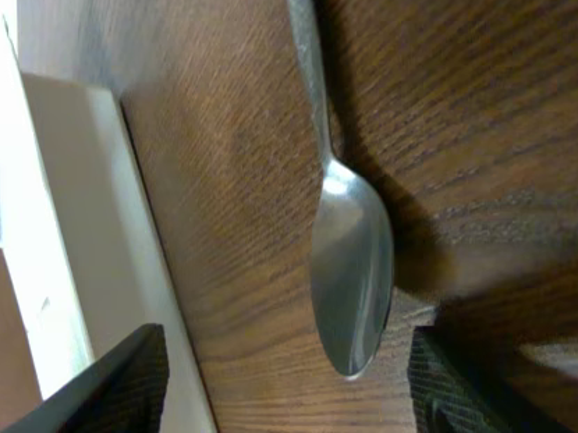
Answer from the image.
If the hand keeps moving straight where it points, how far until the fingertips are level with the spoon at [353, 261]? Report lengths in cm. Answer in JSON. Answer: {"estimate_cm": 1.0}
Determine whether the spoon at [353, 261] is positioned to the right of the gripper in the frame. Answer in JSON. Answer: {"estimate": true}
